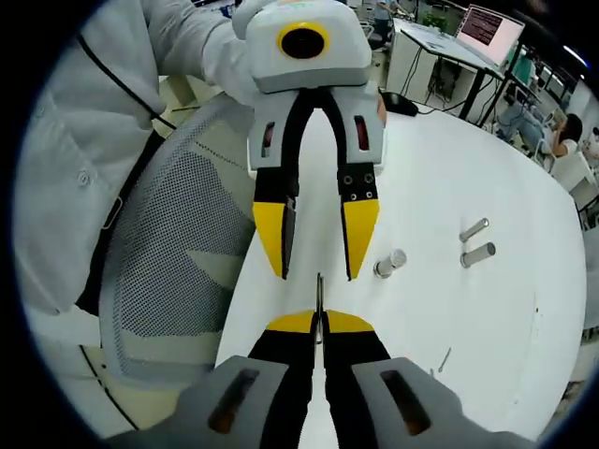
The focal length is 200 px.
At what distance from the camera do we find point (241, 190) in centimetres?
32.3

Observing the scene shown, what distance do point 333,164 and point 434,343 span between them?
1.056ft

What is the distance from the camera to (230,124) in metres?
0.251

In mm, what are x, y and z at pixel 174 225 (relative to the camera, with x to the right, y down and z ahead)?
(-182, 0, 218)

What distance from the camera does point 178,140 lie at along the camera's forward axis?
0.193 metres

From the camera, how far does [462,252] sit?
0.241 meters

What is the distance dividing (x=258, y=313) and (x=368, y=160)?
0.738ft

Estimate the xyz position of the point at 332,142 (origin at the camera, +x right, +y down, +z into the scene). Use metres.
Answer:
(0.040, -0.154, 0.342)

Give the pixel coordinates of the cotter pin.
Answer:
[319, 297]

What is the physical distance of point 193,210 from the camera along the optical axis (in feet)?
0.798

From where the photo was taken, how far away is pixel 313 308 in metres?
0.235

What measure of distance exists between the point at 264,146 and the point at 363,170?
6.6cm

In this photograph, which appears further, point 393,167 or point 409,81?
point 409,81

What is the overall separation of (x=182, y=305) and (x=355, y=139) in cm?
29.3

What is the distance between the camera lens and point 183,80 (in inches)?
56.49

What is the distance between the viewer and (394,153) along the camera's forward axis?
32.2 cm

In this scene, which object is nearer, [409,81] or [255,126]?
[255,126]

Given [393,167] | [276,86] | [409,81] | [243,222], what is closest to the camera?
[276,86]
